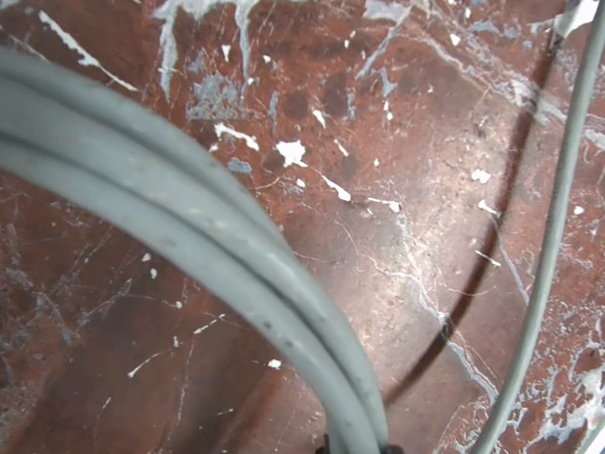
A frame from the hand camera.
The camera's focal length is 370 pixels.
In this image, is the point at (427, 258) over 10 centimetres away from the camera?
yes

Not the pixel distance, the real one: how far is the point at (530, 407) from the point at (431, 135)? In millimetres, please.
145 millimetres

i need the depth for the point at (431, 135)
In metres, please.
0.151 metres

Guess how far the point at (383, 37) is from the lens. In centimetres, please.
14.4 centimetres

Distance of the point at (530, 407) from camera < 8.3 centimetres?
no

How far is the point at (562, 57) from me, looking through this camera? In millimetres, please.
150 millimetres

